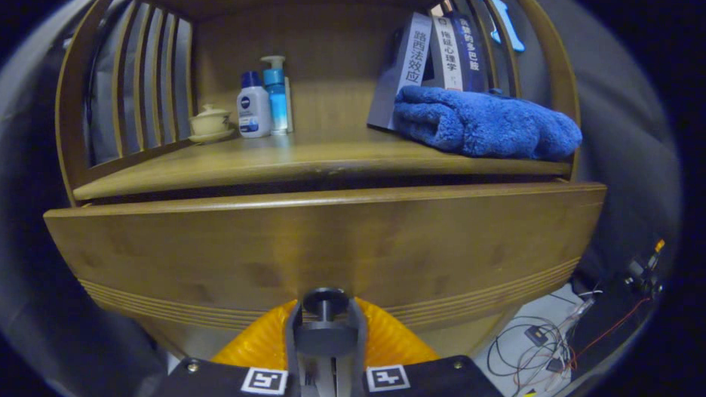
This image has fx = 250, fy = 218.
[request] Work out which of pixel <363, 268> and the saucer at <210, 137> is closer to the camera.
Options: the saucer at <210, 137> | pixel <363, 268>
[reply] pixel <363, 268>
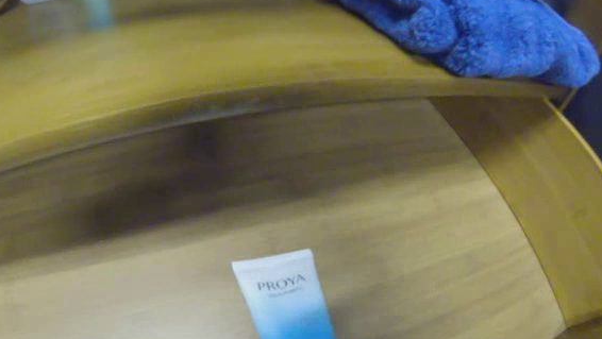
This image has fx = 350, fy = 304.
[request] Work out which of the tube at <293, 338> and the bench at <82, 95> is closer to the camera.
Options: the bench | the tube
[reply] the bench
